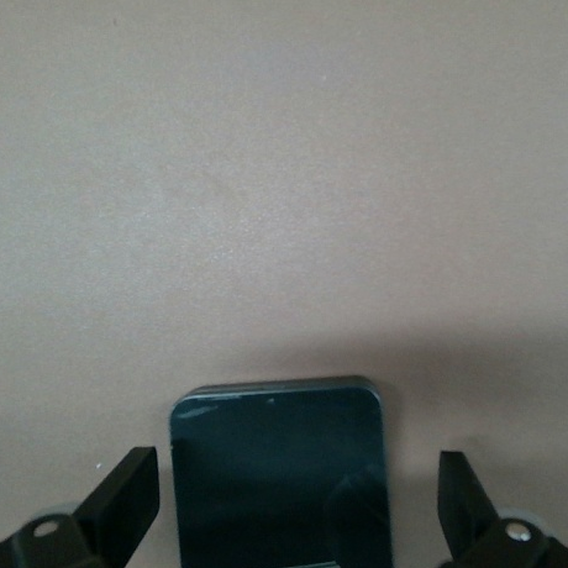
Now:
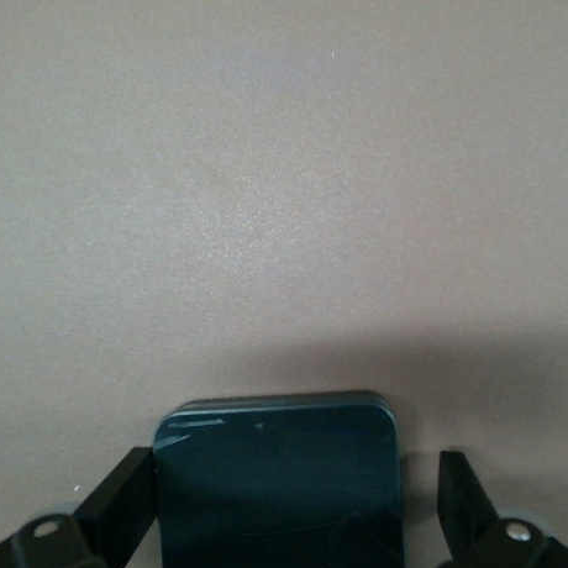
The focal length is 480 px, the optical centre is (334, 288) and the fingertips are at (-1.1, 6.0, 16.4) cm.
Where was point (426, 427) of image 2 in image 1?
[411, 408]
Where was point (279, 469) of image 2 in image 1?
[280, 444]
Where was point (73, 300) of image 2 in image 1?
[93, 298]
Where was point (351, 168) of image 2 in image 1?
[341, 179]
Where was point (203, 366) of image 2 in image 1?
[210, 355]
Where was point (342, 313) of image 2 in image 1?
[334, 307]
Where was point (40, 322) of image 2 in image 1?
[63, 318]
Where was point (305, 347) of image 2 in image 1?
[302, 338]
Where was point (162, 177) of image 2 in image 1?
[172, 187]
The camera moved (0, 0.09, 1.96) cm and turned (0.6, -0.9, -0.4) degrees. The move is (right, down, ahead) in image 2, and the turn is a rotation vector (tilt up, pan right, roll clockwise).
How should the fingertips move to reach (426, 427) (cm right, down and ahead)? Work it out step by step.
In image 1: (411, 408)
Lens distortion: small
Without the rotation = (411, 408) rotated by (-0.6, 0.9, 0.4) degrees = (418, 414)
Disparity in y = 414 - 427 = -13 px
Pixels from centre = 414 - 288 = 126 px
Depth = (focal length * move down - pixels from centre * move ahead) / disparity = (480 * 0.09 - 126 * 1.96) / (-13) = (43.2 - 246.96) / (-13) = -203.76 / (-13) = 15.7 cm
Right of the camera = (x - centre x) * depth / focal length = (426 - 334) * 15.7 / 480 = 3.0 cm
Down from the camera = (y - centre y) * depth / focal length = (427 - 288) * 15.7 / 480 = 4.5 cm
From the fingertips = (right, down, depth) - fingertips = (3.0, 4.5, 15.7) - (-1.1, 6.0, 16.4) = (4.1, -1.5, -0.7) cm
Between the fingers? maybe
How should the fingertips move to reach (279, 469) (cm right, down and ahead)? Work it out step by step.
In image 1: (280, 444)
Lens distortion: small
Without the rotation = (280, 444) rotated by (-0.6, 0.9, 0.4) degrees = (286, 449)
Disparity in y = 449 - 469 = -20 px
Pixels from centre = 449 - 288 = 161 px
Depth = (focal length * move down - pixels from centre * move ahead) / disparity = (480 * 0.09 - 161 * 1.96) / (-20) = (43.2 - 315.56) / (-20) = -272.36 / (-20) = 13.6 cm
Right of the camera = (x - centre x) * depth / focal length = (279 - 334) * 13.6 / 480 = -1.6 cm
Down from the camera = (y - centre y) * depth / focal length = (469 - 288) * 13.6 / 480 = 5.1 cm
From the fingertips = (right, down, depth) - fingertips = (-1.6, 5.1, 13.6) - (-1.1, 6.0, 16.4) = (-0.5, -0.9, -2.8) cm
Between the fingers? maybe
